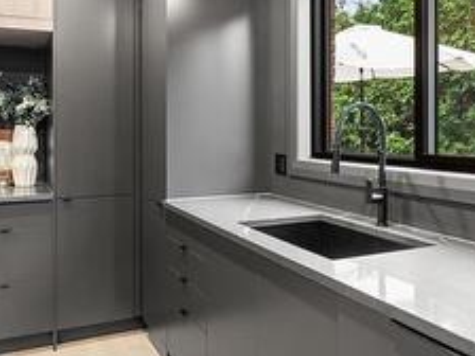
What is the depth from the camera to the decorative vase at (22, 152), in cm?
301.8
